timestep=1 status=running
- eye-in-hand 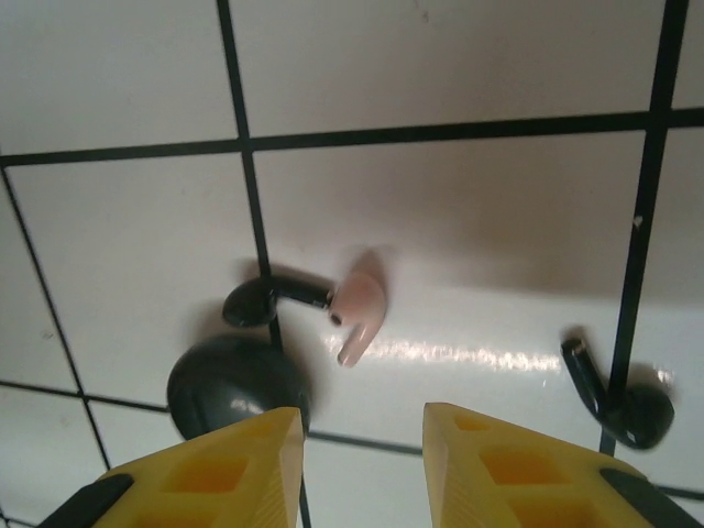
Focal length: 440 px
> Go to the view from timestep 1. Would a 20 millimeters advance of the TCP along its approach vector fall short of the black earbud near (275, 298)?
Yes
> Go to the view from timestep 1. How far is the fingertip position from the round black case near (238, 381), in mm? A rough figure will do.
Around 53 millimeters
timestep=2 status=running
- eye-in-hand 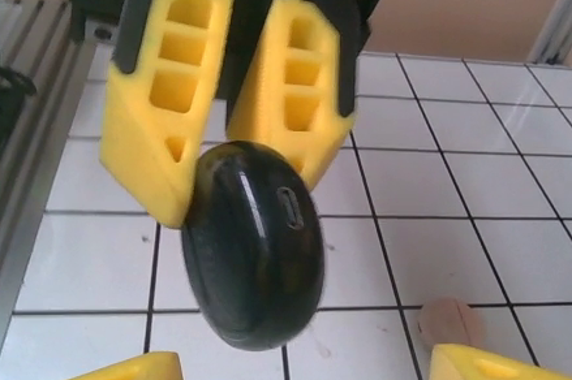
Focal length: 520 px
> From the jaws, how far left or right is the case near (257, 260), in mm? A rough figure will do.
Left: 9 millimeters
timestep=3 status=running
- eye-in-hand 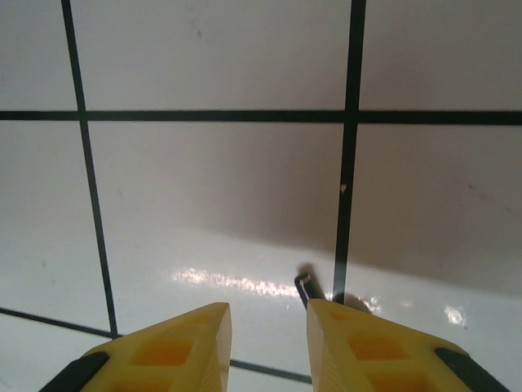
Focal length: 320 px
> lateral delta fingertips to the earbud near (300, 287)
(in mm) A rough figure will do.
Right: 12 millimeters
